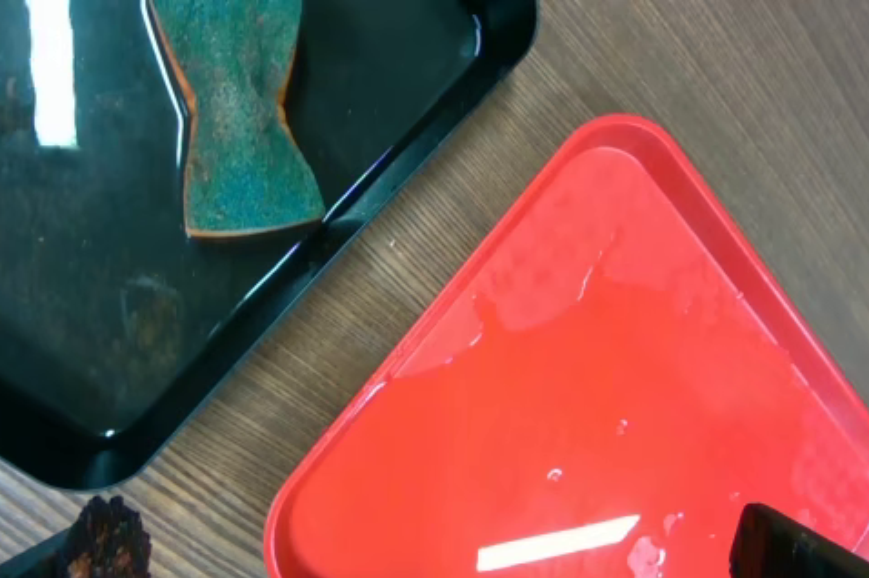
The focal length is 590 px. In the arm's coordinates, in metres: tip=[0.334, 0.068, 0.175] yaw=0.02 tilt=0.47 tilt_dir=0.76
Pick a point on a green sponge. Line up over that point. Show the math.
Green sponge: at (229, 37)
Spot straight below the gripper: (292, 346)
Offset right in the picture: about -0.024 m
Offset up in the picture: about 0.119 m
Picture right, in the arm's axes = (cos(yaw), sin(yaw)) = (cos(0.02), sin(0.02)) = (1.000, 0.020)
Picture up, in the arm's axes = (-sin(yaw), cos(yaw)) = (-0.020, 1.000)
Move = offset right * picture right + offset up * picture up = -0.024 * (1.000, 0.020) + 0.119 * (-0.020, 1.000) = (-0.026, 0.119) m
Target = tip + move = (0.334, 0.068) + (-0.026, 0.119) = (0.308, 0.187) m
Length of the move = sqrt((-0.026)^2 + 0.119^2) = 0.122 m
Lined up to begin with (within 0.02 m)? 0.122 >= 0.02, so no
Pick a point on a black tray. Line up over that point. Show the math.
Black tray: at (60, 324)
Spot straight below the gripper: (292, 346)
Offset right in the picture: about -0.091 m
Offset up in the picture: about 0.014 m
Picture right, in the arm's axes = (cos(yaw), sin(yaw)) = (cos(0.02), sin(0.02)) = (1.000, 0.020)
Picture up, in the arm's axes = (-sin(yaw), cos(yaw)) = (-0.020, 1.000)
Move = offset right * picture right + offset up * picture up = -0.091 * (1.000, 0.020) + 0.014 * (-0.020, 1.000) = (-0.091, 0.012) m
Target = tip + move = (0.334, 0.068) + (-0.091, 0.012) = (0.243, 0.080) m
Length of the move = sqrt((-0.091)^2 + 0.012^2) = 0.092 m
Lined up to begin with (within 0.02 m)? 0.092 >= 0.02, so no
